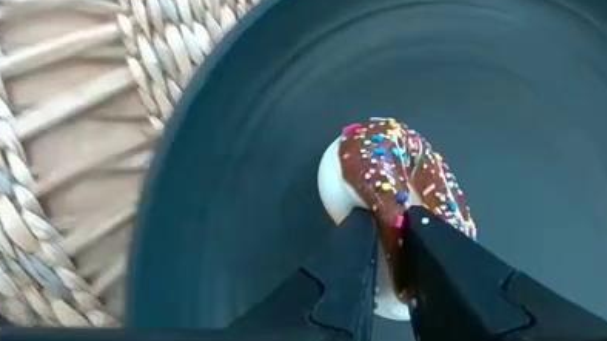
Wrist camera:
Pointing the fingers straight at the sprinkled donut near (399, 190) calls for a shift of 0.5 cm right and 0.9 cm up.
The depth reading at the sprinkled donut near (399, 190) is 10.7 cm.
